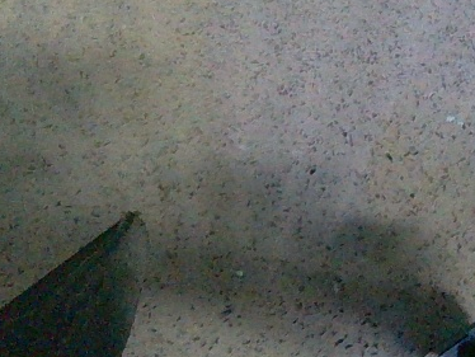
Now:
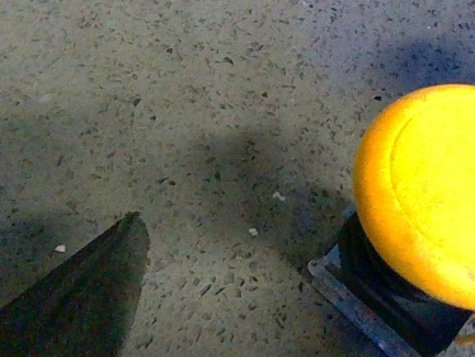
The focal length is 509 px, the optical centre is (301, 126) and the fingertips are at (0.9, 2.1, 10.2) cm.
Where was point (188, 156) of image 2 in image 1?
[344, 230]
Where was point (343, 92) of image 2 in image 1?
out of view
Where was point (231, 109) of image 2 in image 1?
[384, 200]
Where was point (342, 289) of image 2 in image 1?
out of view
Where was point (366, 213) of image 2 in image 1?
out of view
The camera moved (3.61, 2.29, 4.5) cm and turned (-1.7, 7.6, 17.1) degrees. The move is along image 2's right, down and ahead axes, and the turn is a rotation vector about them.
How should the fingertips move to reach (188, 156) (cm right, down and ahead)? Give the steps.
Same point in image 1: (344, 230)
Lens distortion: small
Corrected for the turn = (344, 230) rotated by (1.7, -7.6, -17.1) degrees = (303, 207)
Shift in x = 303 − 188 = 115 px
Pixels from centre = 303 − 301 = 2 px
Depth = (focal length × move right − pixels from centre × move ahead) / shift = (509 × 3.61 − 2 × 4.5) / 115 = (1837.49 − 9) / 115 = 1828.49 / 115 = 15.9 cm
Right of the camera = (x − centre x) × depth / focal length = (188 − 301) × 15.9 / 509 = -3.5 cm
Down from the camera = (y − centre y) × depth / focal length = (156 − 126) × 15.9 / 509 = 0.9 cm
Offset = (right, down, depth) − fingertips = (-3.5, 0.9, 15.9) − (0.9, 2.1, 10.2) = (-4.4, -1.2, 5.7) cm
Between the fingers? no
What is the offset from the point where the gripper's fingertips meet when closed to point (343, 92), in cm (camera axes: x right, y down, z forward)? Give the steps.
Same point in image 1: out of view, so can't triangulate
Depth by eye ≈ 17.4 cm
Right of the camera = (x − centre x) × depth / focal length = (343 − 301) × 17.4 / 509 = 1.4 cm
Down from the camera = (y − centre y) × depth / focal length = (92 − 126) × 17.4 / 509 = -1.2 cm
Offset = (right, down, depth) − fingertips = (1.4, -1.2, 17.4) − (0.9, 2.1, 10.2) = (0.5, -3.3, 7.2) cm
Between the fingers? no
